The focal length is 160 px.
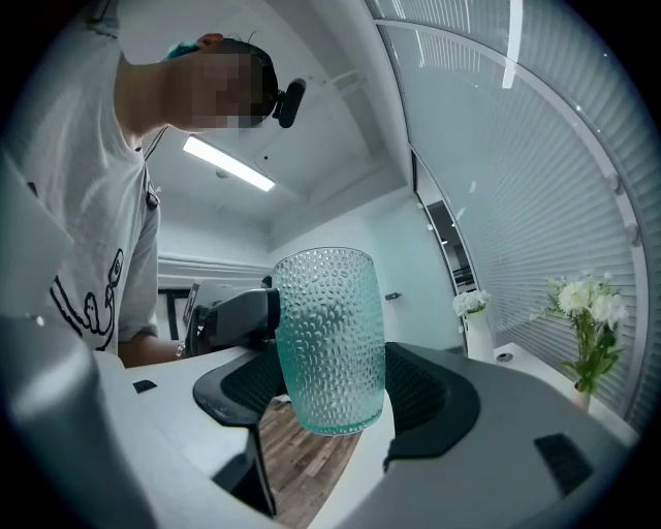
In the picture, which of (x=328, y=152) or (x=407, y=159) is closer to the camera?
(x=407, y=159)

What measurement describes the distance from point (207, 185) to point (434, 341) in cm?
435.7

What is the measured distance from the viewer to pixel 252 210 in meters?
3.105

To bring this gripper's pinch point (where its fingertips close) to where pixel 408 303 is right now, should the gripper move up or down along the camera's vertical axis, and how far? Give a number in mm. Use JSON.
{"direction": "down", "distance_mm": 468}

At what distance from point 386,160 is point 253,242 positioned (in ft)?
10.327

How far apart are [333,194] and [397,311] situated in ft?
7.645

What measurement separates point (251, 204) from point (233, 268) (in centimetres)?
143.6

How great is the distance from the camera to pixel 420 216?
202.8cm

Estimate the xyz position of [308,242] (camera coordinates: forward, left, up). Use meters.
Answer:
(2.962, 0.463, 0.458)

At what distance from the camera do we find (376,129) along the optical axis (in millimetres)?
2067

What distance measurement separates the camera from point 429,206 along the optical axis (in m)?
2.209

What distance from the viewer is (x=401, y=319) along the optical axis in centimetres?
204.8

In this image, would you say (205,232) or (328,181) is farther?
(328,181)

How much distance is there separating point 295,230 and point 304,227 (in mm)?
221

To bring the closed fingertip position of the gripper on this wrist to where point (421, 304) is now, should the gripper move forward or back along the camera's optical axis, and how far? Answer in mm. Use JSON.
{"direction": "forward", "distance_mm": 1827}

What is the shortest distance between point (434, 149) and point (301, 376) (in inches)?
54.75

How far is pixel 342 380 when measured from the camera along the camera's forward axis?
0.237ft

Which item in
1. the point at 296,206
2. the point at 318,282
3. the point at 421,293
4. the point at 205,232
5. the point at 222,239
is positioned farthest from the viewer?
the point at 296,206

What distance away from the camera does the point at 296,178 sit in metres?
2.747

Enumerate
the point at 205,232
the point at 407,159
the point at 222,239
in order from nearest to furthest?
the point at 407,159, the point at 205,232, the point at 222,239

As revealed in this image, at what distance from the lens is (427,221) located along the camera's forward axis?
1980 mm

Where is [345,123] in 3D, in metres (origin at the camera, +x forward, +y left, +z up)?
(1.765, -0.189, 2.040)

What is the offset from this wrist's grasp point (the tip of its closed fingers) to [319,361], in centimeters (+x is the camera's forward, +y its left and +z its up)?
(-3.4, -0.1, 0.4)

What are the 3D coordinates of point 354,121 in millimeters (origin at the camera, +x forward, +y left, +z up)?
(1755, -324, 2084)

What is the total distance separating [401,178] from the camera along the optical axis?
7.296ft

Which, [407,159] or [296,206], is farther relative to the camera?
[296,206]

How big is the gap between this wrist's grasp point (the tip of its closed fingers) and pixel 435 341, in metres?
2.408
